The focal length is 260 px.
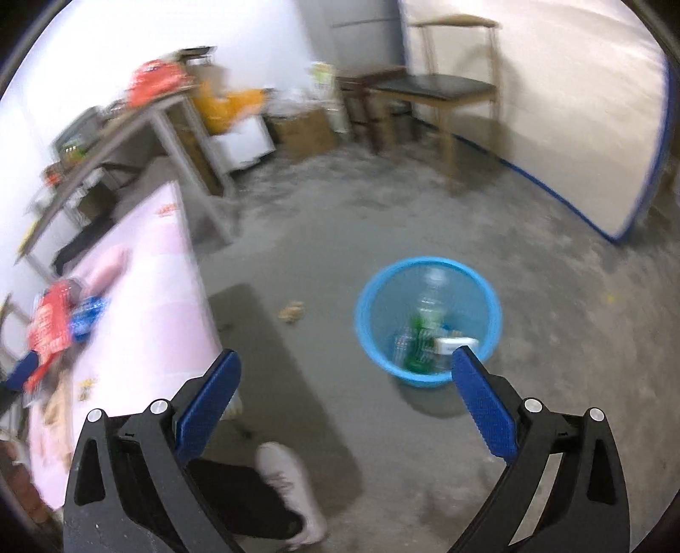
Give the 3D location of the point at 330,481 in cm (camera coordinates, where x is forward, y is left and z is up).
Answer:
(47.0, 3.7, -44.9)

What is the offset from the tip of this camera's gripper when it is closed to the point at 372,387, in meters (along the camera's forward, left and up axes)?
(0.461, -0.060, -0.213)

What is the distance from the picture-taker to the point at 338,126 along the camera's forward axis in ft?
4.728

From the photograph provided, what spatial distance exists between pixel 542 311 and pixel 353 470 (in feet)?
2.066

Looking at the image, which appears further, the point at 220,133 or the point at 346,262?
the point at 220,133

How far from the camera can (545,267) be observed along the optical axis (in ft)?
2.120

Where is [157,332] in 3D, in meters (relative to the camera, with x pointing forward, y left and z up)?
(0.202, 0.181, -0.047)

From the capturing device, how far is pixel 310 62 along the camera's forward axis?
5.239ft

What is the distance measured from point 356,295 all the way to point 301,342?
0.207 metres

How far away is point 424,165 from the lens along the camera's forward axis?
1.102 meters

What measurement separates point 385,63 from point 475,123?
0.783 metres

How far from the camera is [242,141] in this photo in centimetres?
143.9

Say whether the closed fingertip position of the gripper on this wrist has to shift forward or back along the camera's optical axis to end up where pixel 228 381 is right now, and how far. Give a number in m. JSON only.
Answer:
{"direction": "back", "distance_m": 0.038}

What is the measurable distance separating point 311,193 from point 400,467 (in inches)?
43.48

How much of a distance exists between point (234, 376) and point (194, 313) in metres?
0.187

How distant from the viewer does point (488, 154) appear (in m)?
1.069

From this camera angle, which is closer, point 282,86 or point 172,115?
point 172,115

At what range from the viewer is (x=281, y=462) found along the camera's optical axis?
47.6cm

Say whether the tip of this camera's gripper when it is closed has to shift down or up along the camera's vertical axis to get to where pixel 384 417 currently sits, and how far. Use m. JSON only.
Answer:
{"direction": "down", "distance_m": 0.271}

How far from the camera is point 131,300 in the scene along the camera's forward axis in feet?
0.796

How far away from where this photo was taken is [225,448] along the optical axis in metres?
0.552

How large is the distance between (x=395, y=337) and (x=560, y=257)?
64.1cm

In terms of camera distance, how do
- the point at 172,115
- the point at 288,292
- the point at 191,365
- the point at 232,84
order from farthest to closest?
1. the point at 232,84
2. the point at 172,115
3. the point at 288,292
4. the point at 191,365

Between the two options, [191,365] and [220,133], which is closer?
[191,365]

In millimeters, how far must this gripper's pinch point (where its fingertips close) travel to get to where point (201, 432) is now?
81

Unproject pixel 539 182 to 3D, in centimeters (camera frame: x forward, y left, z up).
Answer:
(85.7, -84.1, 43.4)

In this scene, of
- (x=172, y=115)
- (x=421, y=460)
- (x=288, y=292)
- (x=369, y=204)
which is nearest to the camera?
(x=421, y=460)
